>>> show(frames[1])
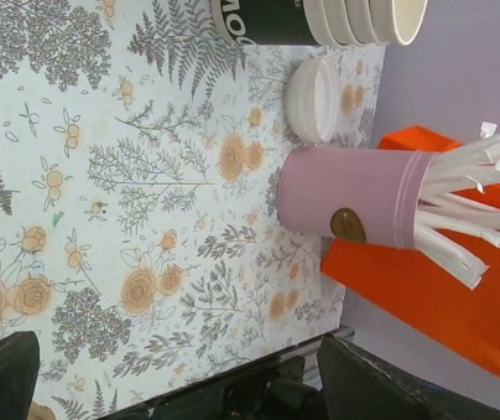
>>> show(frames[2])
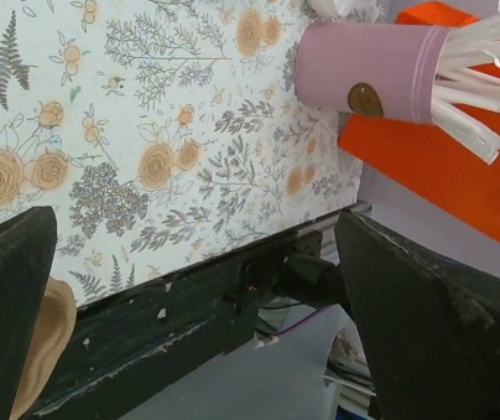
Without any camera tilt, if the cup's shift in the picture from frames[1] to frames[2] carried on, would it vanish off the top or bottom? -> Top
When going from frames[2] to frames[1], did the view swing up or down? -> Up
